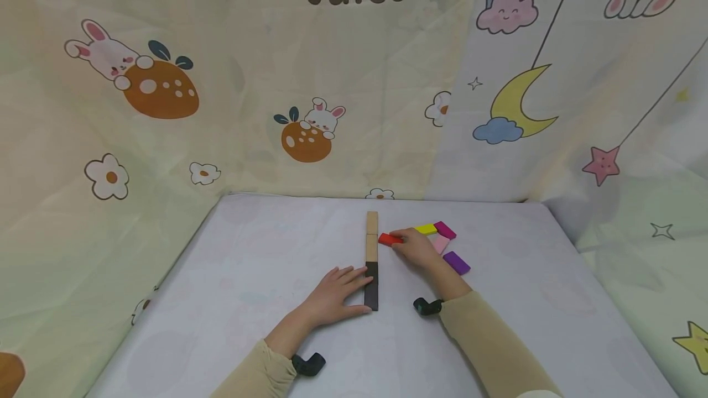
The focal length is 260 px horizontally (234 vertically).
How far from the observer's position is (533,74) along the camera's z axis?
0.507m

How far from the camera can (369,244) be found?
0.665 meters

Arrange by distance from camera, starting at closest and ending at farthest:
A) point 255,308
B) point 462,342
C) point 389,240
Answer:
point 462,342 < point 255,308 < point 389,240

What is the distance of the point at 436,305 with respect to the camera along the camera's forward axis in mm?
505

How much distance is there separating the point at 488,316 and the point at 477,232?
1.004 ft

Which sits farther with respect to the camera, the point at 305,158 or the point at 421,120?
the point at 305,158

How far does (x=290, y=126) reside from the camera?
0.623 metres

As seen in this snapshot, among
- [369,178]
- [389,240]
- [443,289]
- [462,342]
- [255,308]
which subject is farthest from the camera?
[369,178]

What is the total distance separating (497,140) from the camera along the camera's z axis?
62.2 centimetres

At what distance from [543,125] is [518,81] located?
0.154 m

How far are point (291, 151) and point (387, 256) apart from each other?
388 millimetres

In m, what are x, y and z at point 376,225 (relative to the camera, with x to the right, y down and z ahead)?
(0.065, 0.082, 0.710)

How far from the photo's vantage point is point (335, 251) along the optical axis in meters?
0.655

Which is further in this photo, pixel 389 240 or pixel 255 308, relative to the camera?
pixel 389 240

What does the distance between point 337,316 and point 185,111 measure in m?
0.581

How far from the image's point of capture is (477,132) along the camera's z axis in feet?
2.021

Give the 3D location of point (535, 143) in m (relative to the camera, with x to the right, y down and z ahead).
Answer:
(0.482, -0.162, 0.678)

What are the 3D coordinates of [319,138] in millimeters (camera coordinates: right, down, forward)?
(-78, -163, 627)

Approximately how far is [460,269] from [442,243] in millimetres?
80

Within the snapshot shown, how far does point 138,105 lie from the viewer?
512 millimetres

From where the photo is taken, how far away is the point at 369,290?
57.0 cm

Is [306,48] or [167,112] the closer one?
[306,48]

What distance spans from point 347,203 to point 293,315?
0.392 metres
